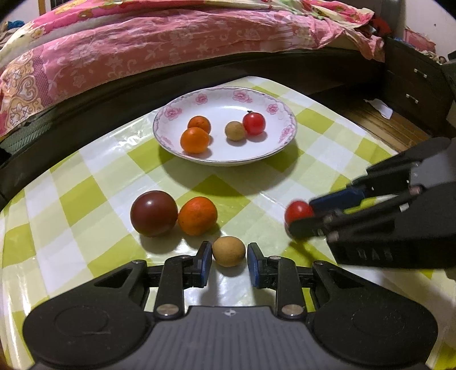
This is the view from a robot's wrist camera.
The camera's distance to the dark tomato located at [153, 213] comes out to 162 millimeters.
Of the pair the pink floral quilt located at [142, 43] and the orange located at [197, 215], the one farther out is the pink floral quilt.
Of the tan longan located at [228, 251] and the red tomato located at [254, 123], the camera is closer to the tan longan.
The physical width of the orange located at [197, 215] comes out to 34 millimeters.
